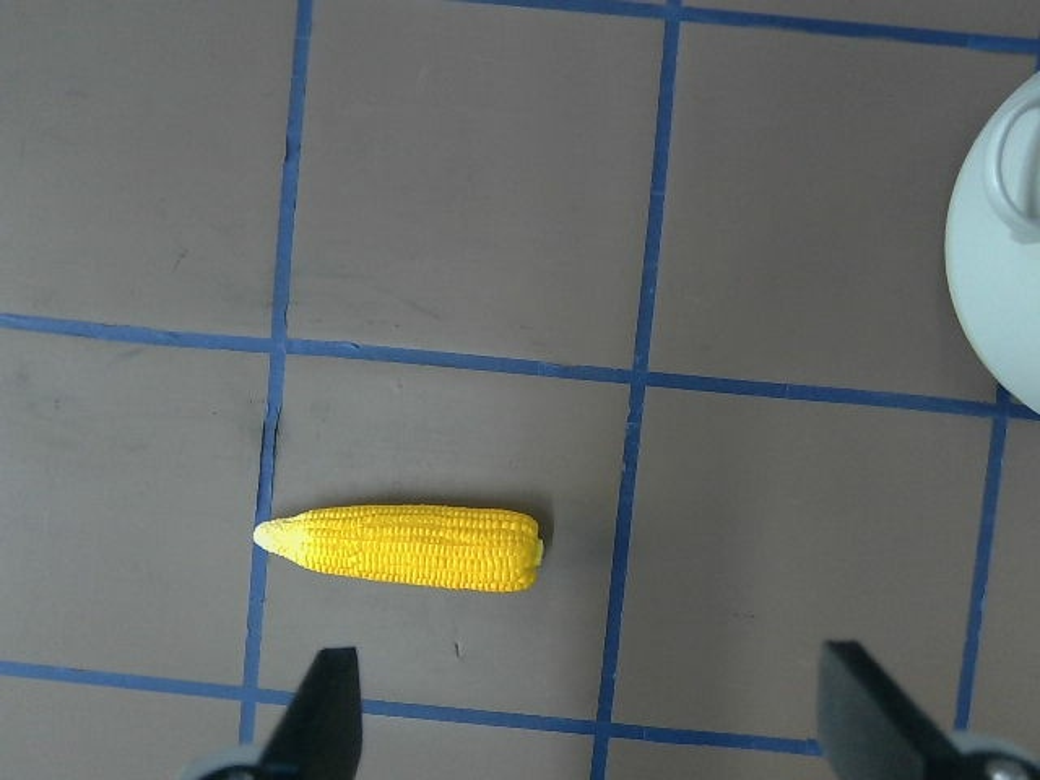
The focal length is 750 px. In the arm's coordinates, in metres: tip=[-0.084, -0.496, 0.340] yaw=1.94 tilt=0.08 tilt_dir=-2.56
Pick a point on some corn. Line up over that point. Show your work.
Corn: pixel (457, 548)
Going straight down, the gripper lands at: (552, 464)
Offset right in the image ≈ -0.059 m
Offset up in the image ≈ -0.045 m
Image right, in the arm's axes = (cos(yaw), sin(yaw)) = (cos(1.94), sin(1.94)) = (-0.361, 0.933)
Image up, in the arm's axes = (-sin(yaw), cos(yaw)) = (-0.933, -0.361)
Move = offset right × image right + offset up × image up = -0.059 × (-0.361, 0.933) + (-0.045) × (-0.933, -0.361) = (0.063, -0.039) m
Goal = tip + move = (-0.084, -0.496) + (0.063, -0.039) = (-0.021, -0.535) m
Length of the move = √(0.063² + (-0.039)²) = 0.074 m
Lined up before moving (within 0.02 m)? 0.074 ≥ 0.02, so no
